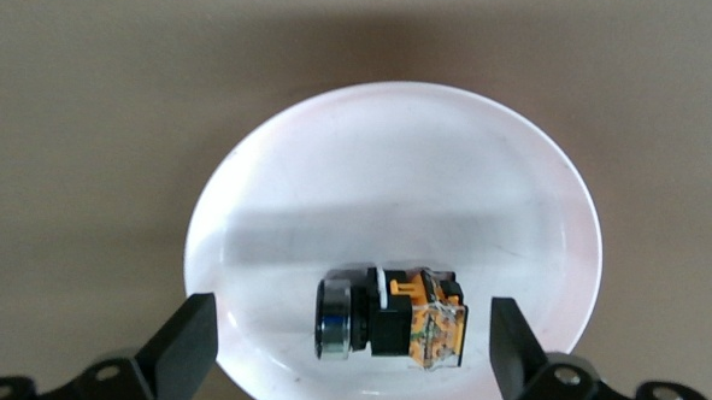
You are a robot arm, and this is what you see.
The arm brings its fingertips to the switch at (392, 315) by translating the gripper 1.3 centimeters to the right, 2.0 centimeters down and 3.3 centimeters forward.
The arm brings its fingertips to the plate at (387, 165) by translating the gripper 1.1 centimeters to the right, 4.2 centimeters up and 4.9 centimeters forward.
